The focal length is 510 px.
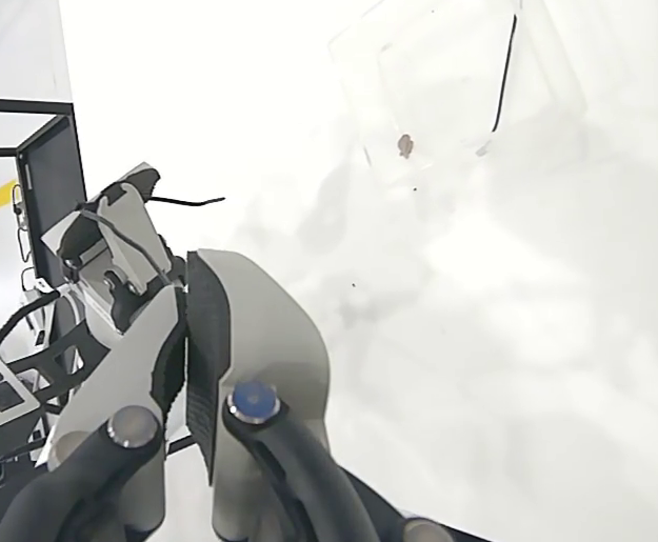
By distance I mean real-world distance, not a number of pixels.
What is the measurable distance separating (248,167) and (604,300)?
0.840ft

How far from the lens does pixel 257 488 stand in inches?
3.22

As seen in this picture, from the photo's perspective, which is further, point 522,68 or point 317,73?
point 317,73

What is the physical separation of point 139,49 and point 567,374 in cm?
45.4

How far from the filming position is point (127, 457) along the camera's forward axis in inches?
2.94

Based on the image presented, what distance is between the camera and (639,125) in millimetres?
252

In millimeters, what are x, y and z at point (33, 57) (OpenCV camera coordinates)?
(-1168, -848, 1777)

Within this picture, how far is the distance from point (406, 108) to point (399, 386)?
17.8 centimetres

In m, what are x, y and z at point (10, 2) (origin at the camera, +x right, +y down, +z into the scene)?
(-1.324, -1.132, 1.829)

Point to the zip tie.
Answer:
(195, 203)

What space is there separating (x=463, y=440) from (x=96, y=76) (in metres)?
0.517

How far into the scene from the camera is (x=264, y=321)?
0.101 meters

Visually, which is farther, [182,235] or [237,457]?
[182,235]

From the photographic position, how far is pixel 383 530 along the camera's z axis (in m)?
0.078

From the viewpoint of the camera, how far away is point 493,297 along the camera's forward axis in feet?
1.010

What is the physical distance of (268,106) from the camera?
384mm

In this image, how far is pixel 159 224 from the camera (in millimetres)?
495

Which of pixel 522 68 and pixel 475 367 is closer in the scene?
pixel 522 68
